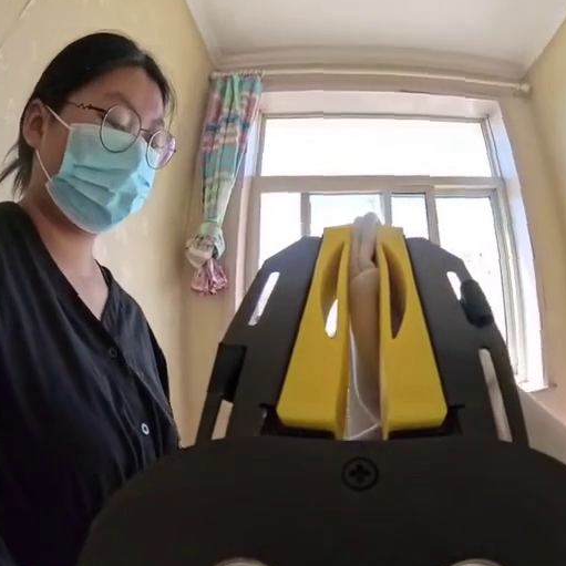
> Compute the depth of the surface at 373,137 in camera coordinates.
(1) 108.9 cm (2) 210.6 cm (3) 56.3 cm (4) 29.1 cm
(2)
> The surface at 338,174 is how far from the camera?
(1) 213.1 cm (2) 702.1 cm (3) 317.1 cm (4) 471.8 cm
(1)
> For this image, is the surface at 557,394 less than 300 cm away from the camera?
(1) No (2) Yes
(2)
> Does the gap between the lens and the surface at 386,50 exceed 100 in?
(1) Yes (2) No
(2)
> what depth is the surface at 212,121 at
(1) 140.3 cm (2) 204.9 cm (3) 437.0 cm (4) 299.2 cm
(2)
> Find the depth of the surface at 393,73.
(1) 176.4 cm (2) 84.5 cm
(1)
